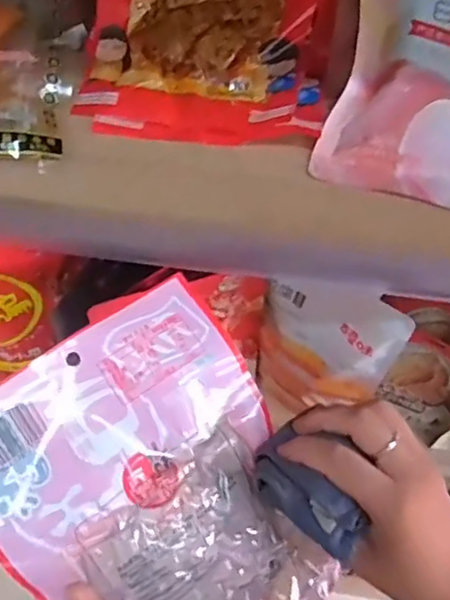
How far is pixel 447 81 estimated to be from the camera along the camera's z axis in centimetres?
41.4

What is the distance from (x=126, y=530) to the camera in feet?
1.071

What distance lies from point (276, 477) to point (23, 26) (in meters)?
0.371

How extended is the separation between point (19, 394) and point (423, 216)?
274 millimetres

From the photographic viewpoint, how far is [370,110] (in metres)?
0.426

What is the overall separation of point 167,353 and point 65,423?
0.216ft

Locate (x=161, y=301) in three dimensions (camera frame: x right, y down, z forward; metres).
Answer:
(-0.037, 0.001, 0.362)

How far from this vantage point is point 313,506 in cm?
33.8

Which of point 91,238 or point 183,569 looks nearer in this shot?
point 183,569

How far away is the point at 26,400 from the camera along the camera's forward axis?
1.048ft

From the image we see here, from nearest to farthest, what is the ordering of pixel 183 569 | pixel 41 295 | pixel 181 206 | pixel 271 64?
pixel 183 569, pixel 181 206, pixel 271 64, pixel 41 295

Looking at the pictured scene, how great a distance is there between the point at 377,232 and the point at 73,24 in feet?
0.910

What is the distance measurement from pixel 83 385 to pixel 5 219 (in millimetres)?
154

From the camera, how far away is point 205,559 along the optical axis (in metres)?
0.345

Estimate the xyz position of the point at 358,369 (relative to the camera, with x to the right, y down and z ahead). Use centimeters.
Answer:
(12.1, 6.3, 56.3)

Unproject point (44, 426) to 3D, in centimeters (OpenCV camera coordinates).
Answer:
(-9.4, 6.6, 32.3)

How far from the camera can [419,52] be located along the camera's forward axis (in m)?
0.424

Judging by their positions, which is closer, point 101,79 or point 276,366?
point 101,79

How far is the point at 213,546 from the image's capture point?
349 millimetres

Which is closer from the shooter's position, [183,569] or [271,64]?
[183,569]

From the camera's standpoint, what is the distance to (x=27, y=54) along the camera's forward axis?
17.82 inches

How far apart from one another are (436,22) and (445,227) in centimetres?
14.4

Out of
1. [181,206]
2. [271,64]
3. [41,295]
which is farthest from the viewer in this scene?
[41,295]
